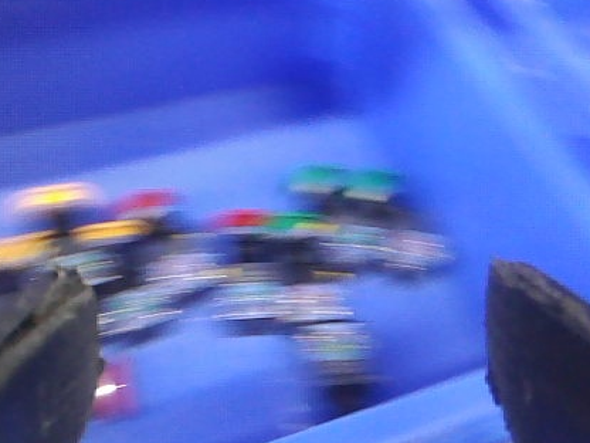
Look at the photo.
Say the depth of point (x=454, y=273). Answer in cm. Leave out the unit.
48.1

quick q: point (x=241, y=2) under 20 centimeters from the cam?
Nope.

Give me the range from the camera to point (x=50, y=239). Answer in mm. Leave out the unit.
419

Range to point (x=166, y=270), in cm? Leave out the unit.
43.7

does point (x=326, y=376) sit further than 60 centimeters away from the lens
Nope.

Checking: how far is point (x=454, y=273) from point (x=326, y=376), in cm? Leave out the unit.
12.2

